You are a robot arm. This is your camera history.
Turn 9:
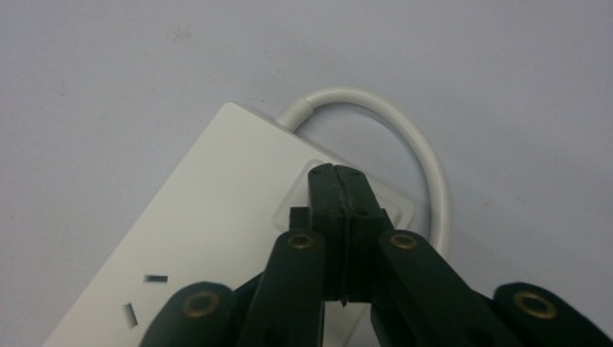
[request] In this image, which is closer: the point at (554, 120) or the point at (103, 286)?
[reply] That's the point at (103, 286).
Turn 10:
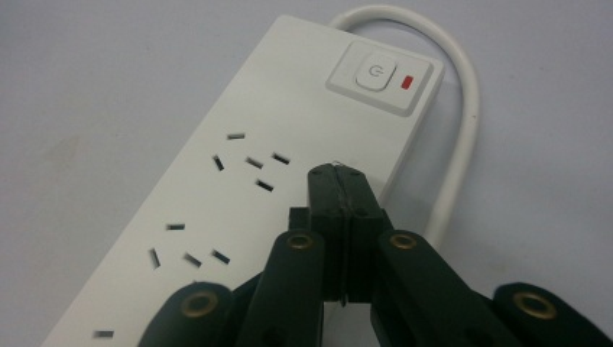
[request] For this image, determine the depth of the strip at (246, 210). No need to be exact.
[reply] 12 cm or so.
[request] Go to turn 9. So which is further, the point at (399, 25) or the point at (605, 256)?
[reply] Probably the point at (399, 25).
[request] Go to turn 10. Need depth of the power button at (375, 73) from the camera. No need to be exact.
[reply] The camera is 13 cm from the power button at (375, 73).
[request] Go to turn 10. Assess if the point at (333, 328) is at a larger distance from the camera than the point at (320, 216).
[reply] Yes.
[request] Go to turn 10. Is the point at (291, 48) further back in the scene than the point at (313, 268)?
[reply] Yes.
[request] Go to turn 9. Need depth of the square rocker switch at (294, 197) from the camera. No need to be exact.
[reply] It's roughly 11 cm from the lens.
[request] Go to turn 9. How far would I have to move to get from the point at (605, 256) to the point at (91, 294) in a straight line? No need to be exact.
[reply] About 20 cm.
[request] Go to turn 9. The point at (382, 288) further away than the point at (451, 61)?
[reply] No.
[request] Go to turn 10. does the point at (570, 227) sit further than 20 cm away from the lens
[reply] No.
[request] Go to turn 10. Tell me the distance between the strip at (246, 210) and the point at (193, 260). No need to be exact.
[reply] Approximately 3 cm.
